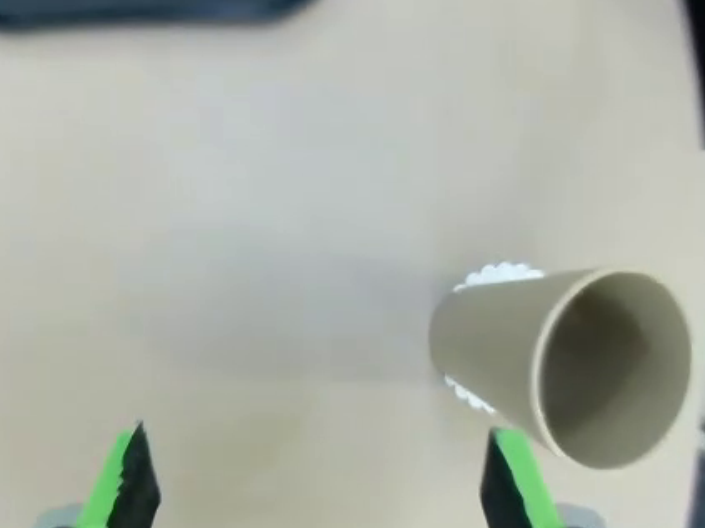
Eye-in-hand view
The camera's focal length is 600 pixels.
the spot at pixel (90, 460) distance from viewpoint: 337 millimetres
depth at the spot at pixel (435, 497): 380 millimetres
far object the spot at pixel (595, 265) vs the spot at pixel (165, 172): the spot at pixel (595, 265)
